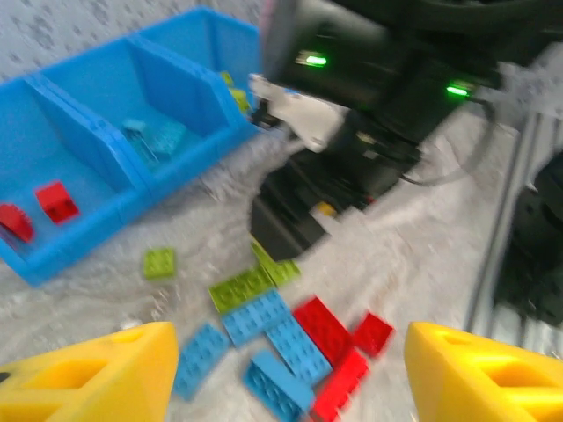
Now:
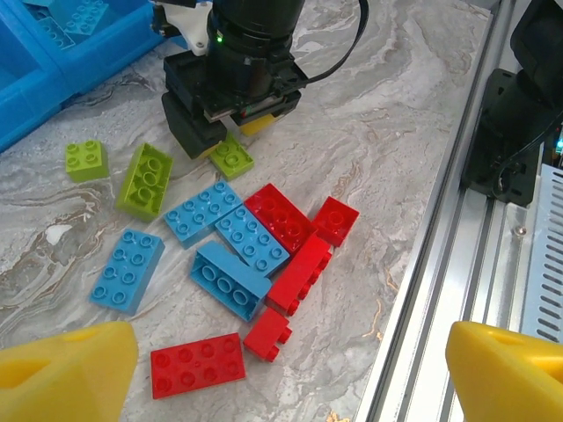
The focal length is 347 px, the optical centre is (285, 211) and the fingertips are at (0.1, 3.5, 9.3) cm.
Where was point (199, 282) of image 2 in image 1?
[249, 388]
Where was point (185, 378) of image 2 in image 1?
out of view
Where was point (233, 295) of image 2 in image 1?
[280, 404]
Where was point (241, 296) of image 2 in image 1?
[287, 406]
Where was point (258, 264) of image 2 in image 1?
[303, 374]
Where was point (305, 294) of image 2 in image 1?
[345, 407]
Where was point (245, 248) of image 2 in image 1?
[292, 357]
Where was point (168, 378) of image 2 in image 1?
out of view
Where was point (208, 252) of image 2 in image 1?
[259, 359]
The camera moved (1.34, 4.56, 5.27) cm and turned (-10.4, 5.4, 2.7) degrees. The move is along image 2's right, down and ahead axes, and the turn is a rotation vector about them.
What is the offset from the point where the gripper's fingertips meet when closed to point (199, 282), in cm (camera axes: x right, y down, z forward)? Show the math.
In image 1: (249, 388)
Lens distortion: small
Corrected for the turn = (249, 388) rotated by (10.4, -5.4, -2.7) degrees = (226, 318)
Parallax in y = 318 - 282 = 36 px
Pixels from centre = 318 - 211 = 107 px
Depth = (focal length × move down - pixels from centre × move ahead) / parallax = (347 × 4.56 - 107 × 5.27) / 36 = (1582.32 - 563.89) / 36 = 1018.43 / 36 = 28.3 cm
Right of the camera = (x - centre x) × depth / focal length = (199 - 285) × 28.3 / 347 = -7.0 cm
Down from the camera = (y - centre y) × depth / focal length = (282 - 211) × 28.3 / 347 = 5.8 cm
From the fingertips = (right, down, depth) - fingertips = (-7.0, 5.8, 28.3) - (0.1, 3.5, 9.3) = (-7.1, 2.3, 19.0) cm
If I closed now, would that point be between the fingertips? no
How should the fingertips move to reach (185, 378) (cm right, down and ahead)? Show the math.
In image 1: out of view, so can't triangulate
Estimated depth ≈ 24.0 cm
Right of the camera ≈ -7.0 cm
Down from the camera ≈ 11.7 cm
From the fingertips = (right, down, depth) - fingertips = (-7.0, 11.7, 24.0) - (0.1, 3.5, 9.3) = (-7.1, 8.2, 14.7) cm
If I closed now, would that point be between the fingertips? no
